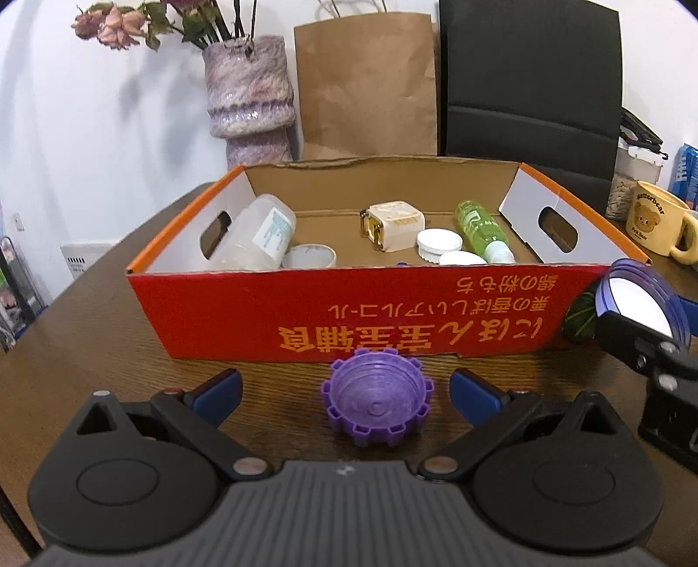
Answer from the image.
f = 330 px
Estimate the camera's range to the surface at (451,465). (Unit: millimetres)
60
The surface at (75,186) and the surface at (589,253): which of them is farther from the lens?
surface at (75,186)
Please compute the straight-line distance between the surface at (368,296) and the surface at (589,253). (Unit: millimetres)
192
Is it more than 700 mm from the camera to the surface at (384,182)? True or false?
false
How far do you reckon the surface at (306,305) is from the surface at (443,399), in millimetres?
91
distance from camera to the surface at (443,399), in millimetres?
168
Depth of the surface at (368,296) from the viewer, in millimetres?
158
